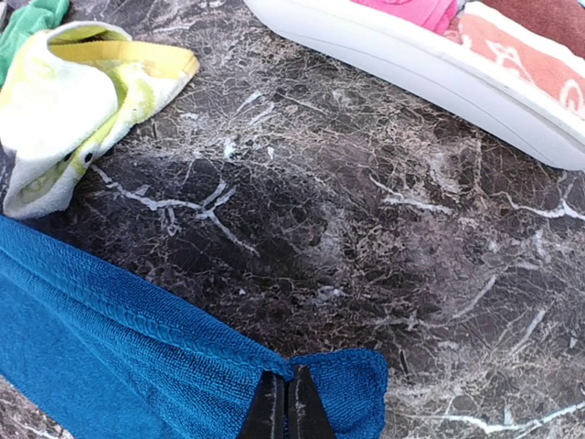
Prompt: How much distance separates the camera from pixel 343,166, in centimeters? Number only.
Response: 20.4

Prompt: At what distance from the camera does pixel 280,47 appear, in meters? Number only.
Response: 0.229

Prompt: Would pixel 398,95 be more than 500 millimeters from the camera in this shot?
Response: No

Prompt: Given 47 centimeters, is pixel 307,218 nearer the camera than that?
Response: Yes

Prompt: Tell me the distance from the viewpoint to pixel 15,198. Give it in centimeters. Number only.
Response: 19.0

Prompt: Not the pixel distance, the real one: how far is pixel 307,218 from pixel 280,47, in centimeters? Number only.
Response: 14.3

